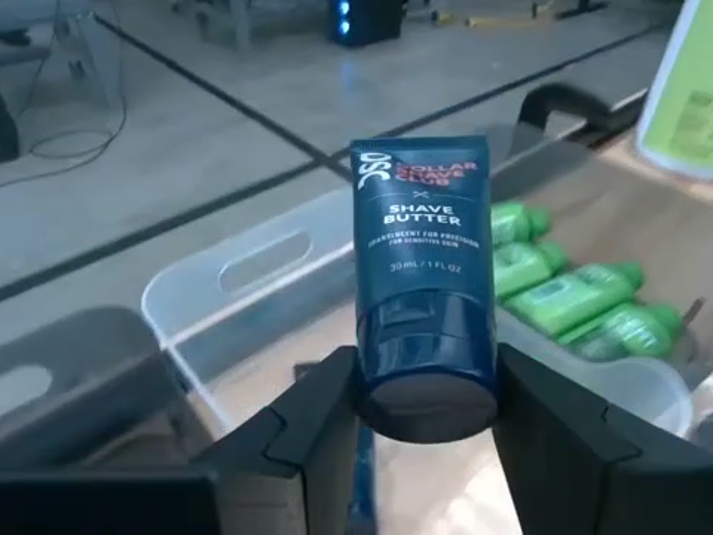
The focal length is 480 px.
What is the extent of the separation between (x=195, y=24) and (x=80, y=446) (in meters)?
4.276

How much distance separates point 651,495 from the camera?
4.9 cm

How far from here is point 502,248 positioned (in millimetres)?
320

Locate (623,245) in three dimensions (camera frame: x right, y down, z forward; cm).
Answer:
(18.1, -1.5, 31.6)

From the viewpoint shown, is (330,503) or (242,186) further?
(242,186)

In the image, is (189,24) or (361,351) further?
(189,24)

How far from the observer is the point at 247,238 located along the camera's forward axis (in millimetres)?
250

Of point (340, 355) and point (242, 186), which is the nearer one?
point (340, 355)

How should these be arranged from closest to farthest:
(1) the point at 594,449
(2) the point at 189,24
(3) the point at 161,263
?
(1) the point at 594,449
(3) the point at 161,263
(2) the point at 189,24

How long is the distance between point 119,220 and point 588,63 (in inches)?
119.26

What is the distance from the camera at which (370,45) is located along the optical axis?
11.280ft

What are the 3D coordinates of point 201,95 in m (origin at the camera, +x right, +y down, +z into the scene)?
(-0.870, -0.963, 2.752)

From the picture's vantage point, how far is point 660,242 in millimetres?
296

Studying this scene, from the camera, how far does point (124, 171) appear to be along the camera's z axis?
211.9 centimetres

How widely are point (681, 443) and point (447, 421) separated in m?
0.043

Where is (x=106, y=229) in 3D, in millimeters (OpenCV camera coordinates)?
(-913, -138, 1802)

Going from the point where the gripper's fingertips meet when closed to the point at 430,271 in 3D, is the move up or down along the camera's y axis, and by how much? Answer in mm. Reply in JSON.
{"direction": "up", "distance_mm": 19}

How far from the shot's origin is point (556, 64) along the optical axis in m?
3.126

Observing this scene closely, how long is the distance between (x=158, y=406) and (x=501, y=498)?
0.571ft

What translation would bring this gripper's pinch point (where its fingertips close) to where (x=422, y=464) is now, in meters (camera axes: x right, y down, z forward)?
(0.017, 0.078, 0.127)

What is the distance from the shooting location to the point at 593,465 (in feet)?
0.196

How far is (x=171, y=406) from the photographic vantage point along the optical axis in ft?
0.806

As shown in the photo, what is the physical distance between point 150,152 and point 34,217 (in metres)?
0.578

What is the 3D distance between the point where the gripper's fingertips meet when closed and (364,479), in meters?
0.134

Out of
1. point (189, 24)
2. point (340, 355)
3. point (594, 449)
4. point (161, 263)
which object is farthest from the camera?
point (189, 24)

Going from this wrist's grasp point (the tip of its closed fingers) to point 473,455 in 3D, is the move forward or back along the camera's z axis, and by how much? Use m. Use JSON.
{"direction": "forward", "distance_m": 0.130}

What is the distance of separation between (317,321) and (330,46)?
349.3 centimetres
